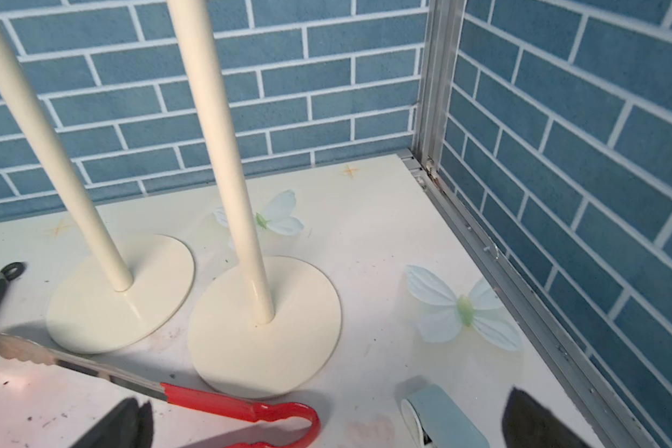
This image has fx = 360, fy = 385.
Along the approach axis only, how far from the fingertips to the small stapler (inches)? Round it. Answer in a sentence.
The axial distance from the jaws to the small stapler is 3 inches.
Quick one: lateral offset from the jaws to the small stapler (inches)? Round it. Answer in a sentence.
The arm's lateral step to align the jaws with the small stapler is 3 inches to the right.
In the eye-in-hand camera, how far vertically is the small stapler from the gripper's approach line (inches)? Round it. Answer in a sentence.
To line the gripper up with the small stapler in its own frame, it must move 5 inches down.
